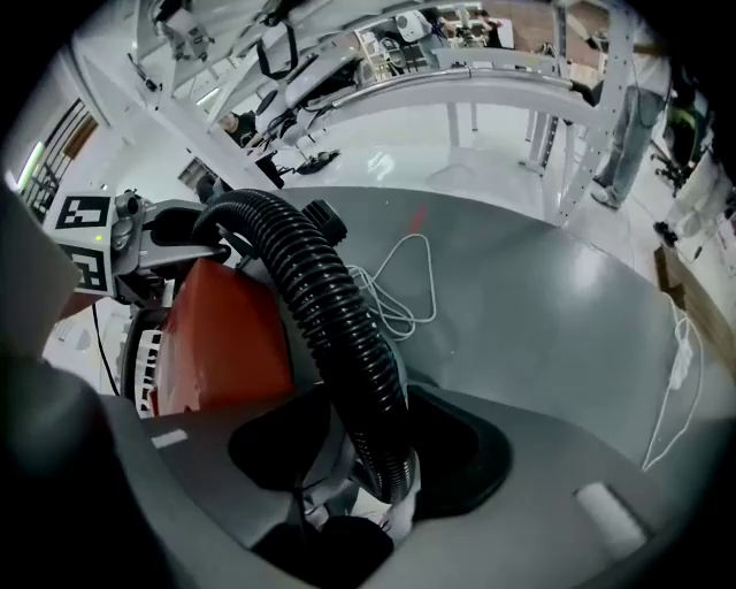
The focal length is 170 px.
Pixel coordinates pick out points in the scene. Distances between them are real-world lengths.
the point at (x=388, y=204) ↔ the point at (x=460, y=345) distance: 57 cm.
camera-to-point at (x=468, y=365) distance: 37 cm.
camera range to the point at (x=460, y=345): 39 cm.
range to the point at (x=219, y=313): 9 cm.
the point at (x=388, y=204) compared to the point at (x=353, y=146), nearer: The point at (x=388, y=204).
